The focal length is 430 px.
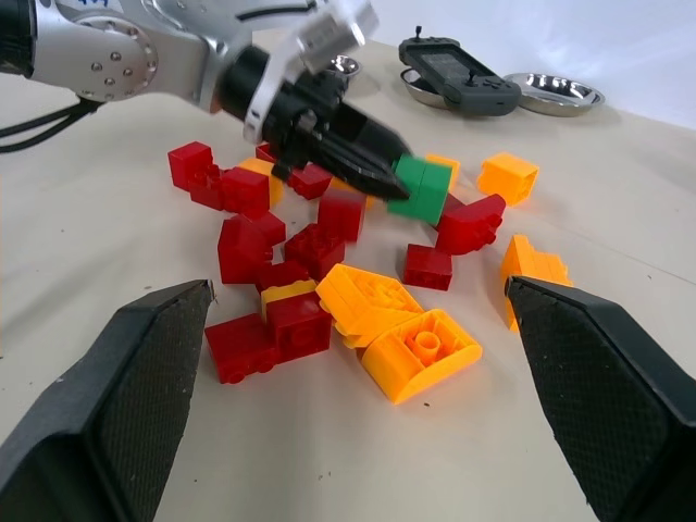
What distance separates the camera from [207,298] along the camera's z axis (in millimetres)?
99

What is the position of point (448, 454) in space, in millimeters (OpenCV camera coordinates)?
(49, 92, 200)

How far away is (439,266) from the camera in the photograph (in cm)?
28.5

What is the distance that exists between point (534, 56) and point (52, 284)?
718mm

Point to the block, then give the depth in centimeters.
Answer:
[422,187], 29.1 centimeters

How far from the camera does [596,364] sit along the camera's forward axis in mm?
70

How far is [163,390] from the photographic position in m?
0.074

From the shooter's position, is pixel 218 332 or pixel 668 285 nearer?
pixel 218 332

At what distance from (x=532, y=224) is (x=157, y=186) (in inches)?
12.45

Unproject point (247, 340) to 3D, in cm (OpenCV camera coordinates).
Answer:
(-5.0, 4.3, 22.3)

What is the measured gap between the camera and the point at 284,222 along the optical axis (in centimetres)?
33.1

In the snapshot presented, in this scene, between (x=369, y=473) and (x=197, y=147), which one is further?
(x=197, y=147)

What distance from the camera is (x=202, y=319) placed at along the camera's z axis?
97 millimetres

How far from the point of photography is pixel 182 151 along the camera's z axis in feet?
1.122

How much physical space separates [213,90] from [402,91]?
1.371 feet

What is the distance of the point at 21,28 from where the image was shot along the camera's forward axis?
0.675 feet

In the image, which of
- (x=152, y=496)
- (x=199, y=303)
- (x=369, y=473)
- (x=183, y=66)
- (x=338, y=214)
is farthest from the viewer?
(x=338, y=214)

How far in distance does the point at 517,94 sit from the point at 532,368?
20.19 inches
